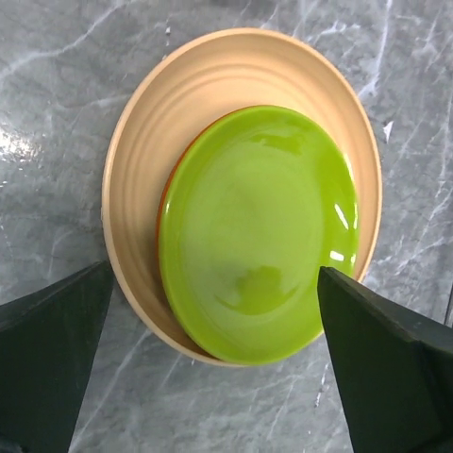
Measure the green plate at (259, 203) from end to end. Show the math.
Physical span ≈ 14.7 cm
Opposite edges: (258, 107), (258, 363)
Span in the image = 363 - 107 = 256 px
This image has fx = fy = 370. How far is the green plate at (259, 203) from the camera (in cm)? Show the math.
Distance = focal length × physical span / span in the image = 370 × 14.7 / 256 = 21.2 cm
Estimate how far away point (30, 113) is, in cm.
17.8
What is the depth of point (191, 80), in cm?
20.3
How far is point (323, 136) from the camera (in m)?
0.231
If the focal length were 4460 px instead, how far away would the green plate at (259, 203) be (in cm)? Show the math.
Distance = focal length × physical span / span in the image = 4460 × 14.7 / 256 = 256.1 cm
